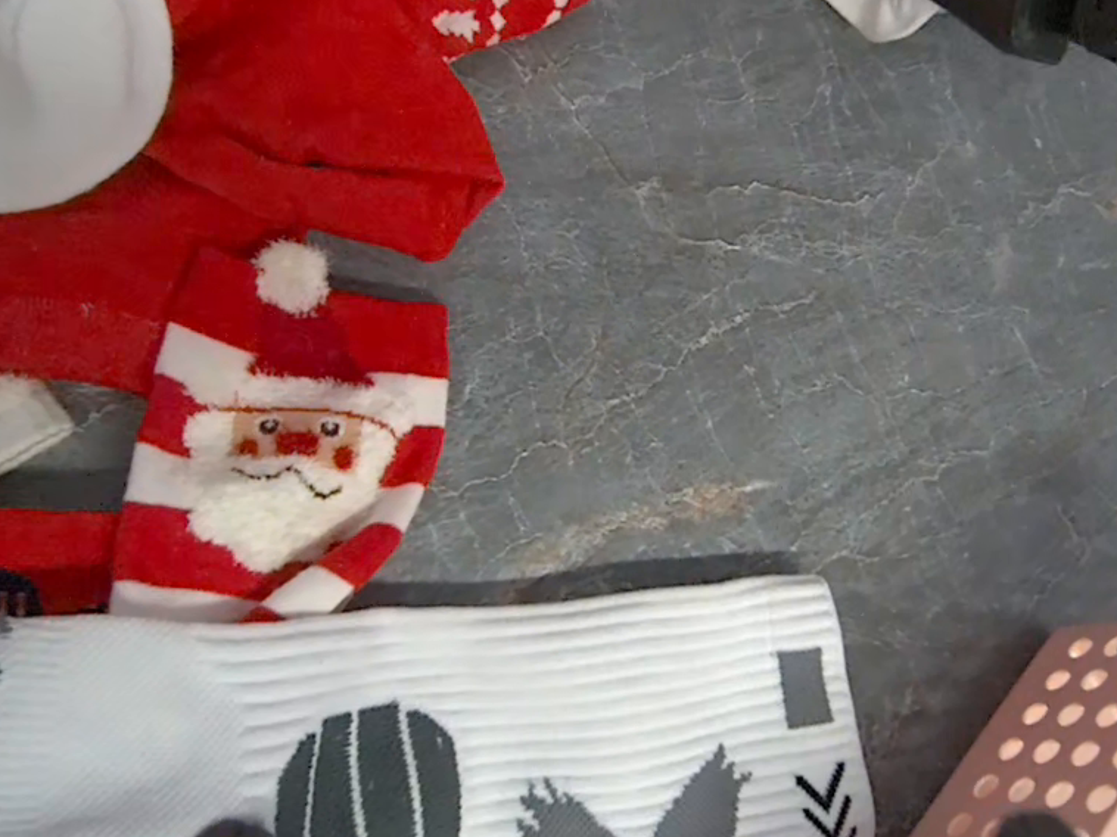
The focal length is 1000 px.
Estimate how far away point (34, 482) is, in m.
0.25
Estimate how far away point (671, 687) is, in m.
0.29
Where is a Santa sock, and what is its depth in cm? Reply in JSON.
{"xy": [296, 405], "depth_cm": 27.3}
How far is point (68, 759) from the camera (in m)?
0.21
